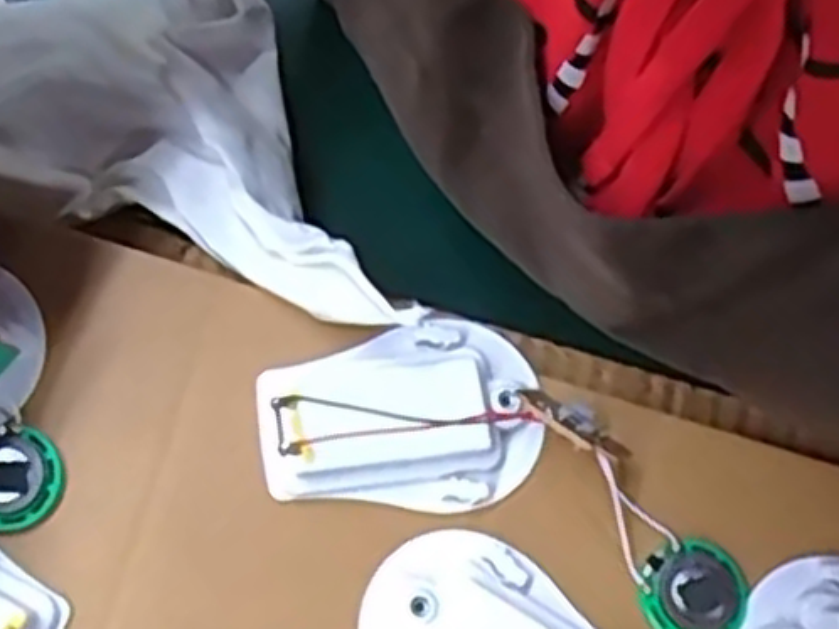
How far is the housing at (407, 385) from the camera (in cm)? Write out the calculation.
Edges: (257, 426), (543, 427)
True span ≈ 8.1 cm
Span in the image = √((543 − 257)² + (427 − 426)²) = 286 px
Focal length ≈ 1090 px
Distance from the camera = focal length × true span / span in the image = 1090 × 8.1 / 286 = 30.9 cm
